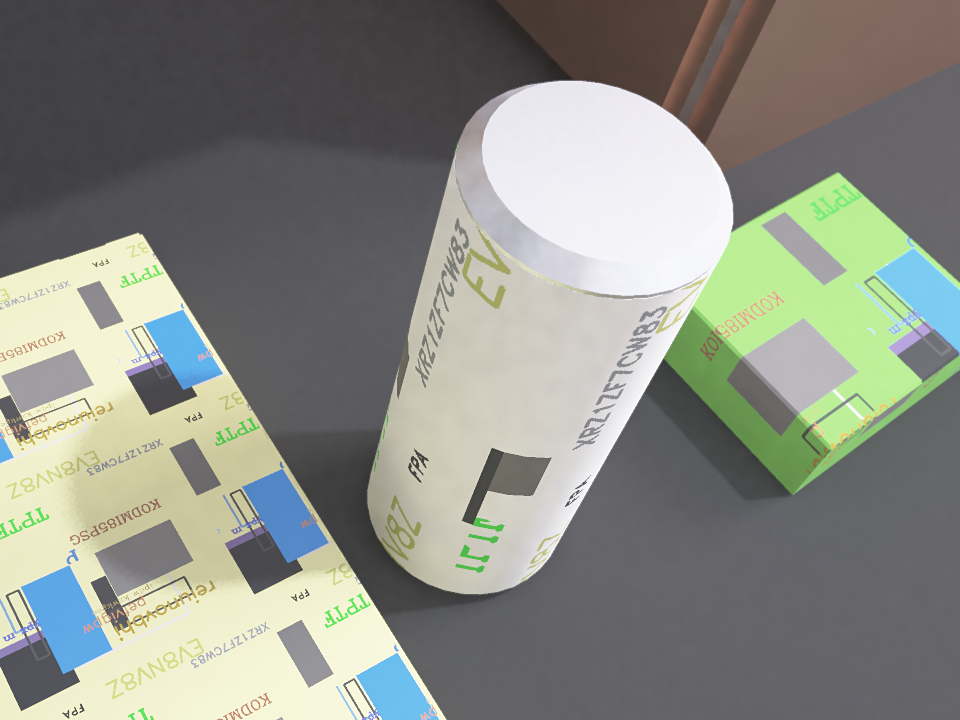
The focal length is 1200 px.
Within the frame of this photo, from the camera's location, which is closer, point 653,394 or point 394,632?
point 394,632

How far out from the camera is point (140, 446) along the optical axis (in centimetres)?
28.3

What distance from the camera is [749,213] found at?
0.415m

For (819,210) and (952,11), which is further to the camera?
(952,11)

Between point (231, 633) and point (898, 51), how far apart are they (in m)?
0.325

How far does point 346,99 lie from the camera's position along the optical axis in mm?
407

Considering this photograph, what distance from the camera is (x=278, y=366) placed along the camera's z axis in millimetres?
340

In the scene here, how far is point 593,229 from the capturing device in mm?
209

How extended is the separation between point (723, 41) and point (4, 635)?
274mm

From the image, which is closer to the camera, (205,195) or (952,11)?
(205,195)

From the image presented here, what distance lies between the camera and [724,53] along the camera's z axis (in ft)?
1.226

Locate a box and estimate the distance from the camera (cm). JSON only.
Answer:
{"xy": [818, 330], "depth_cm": 35.3}

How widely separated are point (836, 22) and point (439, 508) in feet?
0.722

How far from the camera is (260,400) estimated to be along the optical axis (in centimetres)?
33.2

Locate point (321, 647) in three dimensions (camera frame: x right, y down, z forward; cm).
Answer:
(-3.5, 6.3, 26.4)

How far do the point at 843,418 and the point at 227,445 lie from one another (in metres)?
0.169

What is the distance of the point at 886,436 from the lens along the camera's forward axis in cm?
37.0

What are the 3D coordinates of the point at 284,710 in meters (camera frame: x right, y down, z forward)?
(-0.041, 0.074, 0.254)
